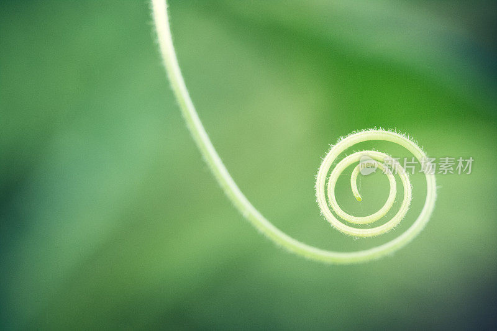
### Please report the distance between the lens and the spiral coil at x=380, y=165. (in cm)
9.0

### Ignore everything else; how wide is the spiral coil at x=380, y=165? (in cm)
1.6

